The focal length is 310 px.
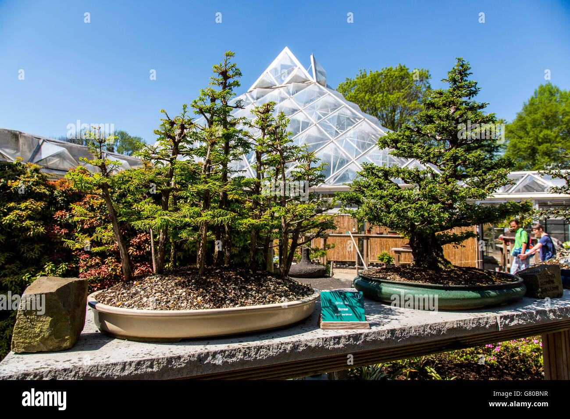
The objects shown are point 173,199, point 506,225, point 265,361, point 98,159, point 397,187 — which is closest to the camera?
point 265,361

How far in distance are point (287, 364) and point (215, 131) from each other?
2420 mm

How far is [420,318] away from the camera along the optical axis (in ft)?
10.8

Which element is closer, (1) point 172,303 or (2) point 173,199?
(1) point 172,303

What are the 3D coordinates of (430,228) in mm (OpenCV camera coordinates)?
(1823, 234, 3855)

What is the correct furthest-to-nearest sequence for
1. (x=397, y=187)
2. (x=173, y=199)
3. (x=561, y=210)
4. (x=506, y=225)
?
(x=506, y=225)
(x=561, y=210)
(x=397, y=187)
(x=173, y=199)

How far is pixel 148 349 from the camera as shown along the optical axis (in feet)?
8.16

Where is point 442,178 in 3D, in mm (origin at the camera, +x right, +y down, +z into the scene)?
(2082, -409, 4070)

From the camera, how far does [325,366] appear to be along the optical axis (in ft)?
9.18

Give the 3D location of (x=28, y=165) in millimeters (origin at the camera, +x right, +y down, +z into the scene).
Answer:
(-4085, -701, 4891)

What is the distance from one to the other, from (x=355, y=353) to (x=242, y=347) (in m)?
1.11

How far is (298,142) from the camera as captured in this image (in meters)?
16.8

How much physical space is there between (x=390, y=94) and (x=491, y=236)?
1546 cm

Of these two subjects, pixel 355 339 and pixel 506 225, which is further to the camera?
pixel 506 225

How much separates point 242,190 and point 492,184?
305cm

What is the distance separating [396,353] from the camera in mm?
3068

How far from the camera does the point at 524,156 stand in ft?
94.8

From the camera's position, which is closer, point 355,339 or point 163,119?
point 355,339

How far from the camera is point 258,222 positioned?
3221 mm

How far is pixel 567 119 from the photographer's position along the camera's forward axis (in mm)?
26844

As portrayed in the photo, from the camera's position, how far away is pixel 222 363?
2412 millimetres

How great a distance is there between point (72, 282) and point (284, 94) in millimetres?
21525

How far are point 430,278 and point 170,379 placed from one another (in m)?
3.18
